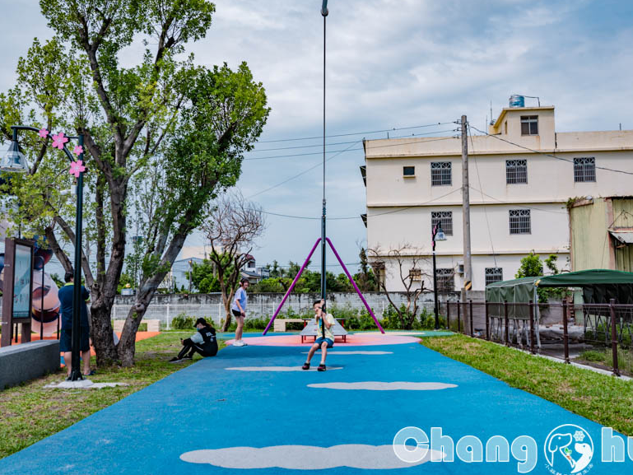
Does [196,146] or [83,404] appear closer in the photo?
[83,404]

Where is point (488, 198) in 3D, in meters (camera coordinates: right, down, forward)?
(9.90, -2.23, 35.04)

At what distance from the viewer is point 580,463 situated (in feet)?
17.7

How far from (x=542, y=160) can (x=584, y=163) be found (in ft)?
8.10

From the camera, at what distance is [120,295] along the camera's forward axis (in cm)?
2820

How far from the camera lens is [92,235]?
13146 mm

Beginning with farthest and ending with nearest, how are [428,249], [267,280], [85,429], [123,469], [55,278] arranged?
[267,280] → [55,278] → [428,249] → [85,429] → [123,469]

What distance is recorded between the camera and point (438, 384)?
10166 mm

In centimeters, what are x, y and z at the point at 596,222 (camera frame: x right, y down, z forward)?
(1017, -54, 2213)

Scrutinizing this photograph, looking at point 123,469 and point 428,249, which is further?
point 428,249

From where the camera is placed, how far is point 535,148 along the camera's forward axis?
34968 millimetres

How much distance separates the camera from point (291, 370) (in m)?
12.1

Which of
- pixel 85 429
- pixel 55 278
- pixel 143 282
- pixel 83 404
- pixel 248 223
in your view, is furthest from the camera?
pixel 55 278

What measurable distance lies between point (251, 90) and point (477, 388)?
9.16 metres

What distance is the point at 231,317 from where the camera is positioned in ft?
87.7

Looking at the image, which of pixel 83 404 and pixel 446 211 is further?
pixel 446 211

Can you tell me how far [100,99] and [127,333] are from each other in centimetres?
513

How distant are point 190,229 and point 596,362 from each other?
9240 mm

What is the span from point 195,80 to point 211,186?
2.56 metres

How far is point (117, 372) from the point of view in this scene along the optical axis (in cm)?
1219

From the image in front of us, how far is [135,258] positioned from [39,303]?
7897 millimetres

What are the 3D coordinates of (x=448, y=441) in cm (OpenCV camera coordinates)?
(133, 206, 616)

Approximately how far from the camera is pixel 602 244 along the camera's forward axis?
860 inches
